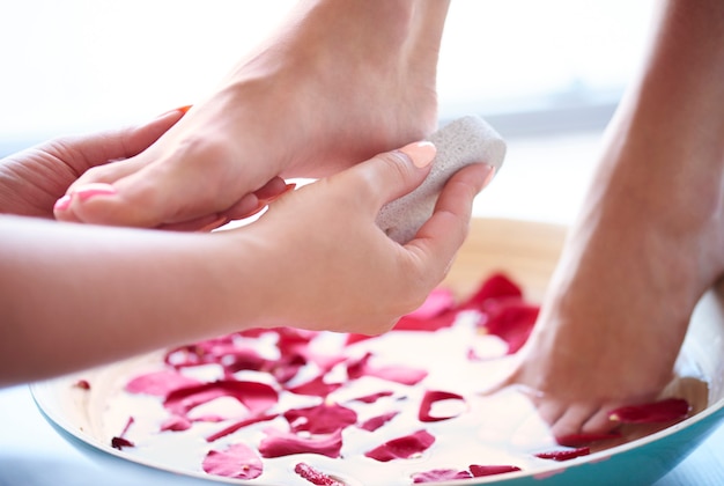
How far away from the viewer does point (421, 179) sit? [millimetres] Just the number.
676
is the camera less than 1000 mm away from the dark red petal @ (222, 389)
Yes.
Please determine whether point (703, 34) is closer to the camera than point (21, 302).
No.
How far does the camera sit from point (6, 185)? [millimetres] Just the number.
678
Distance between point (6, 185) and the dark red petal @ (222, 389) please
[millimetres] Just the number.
146
